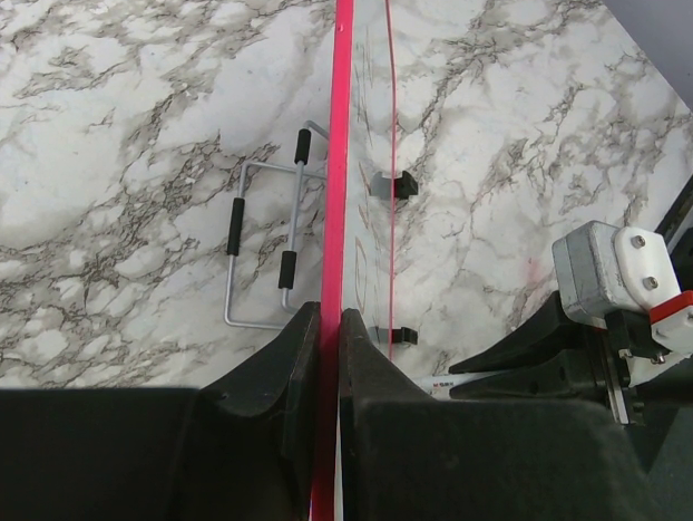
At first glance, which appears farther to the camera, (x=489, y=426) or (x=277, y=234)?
(x=277, y=234)

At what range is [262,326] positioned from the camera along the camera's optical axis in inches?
14.94

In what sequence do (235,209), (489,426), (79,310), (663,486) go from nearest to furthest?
(489,426) → (79,310) → (235,209) → (663,486)

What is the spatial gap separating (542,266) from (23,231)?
50.3 centimetres

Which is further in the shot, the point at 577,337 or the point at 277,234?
the point at 277,234

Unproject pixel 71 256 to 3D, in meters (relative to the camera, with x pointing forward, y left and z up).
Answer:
(0.347, 0.220, 0.003)

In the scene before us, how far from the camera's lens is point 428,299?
0.441 meters

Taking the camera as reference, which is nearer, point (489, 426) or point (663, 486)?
point (489, 426)

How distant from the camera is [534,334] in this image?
257mm

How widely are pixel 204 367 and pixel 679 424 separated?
54.1 centimetres

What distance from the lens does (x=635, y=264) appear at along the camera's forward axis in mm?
182

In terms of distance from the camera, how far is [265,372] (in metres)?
0.088

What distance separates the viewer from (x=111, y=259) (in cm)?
35.6

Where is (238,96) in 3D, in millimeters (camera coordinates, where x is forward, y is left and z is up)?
(423, 104, 159)

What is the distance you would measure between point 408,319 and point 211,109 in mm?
275

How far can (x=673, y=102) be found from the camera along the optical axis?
64.5 centimetres

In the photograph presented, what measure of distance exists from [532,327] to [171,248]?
289 mm

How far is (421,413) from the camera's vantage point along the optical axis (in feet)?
0.111

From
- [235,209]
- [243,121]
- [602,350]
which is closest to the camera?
[602,350]

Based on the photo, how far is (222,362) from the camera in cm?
36.5

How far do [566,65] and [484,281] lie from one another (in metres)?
0.344

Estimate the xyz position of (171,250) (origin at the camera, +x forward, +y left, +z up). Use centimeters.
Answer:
(37.2, 15.0, 0.8)

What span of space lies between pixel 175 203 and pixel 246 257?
0.253ft
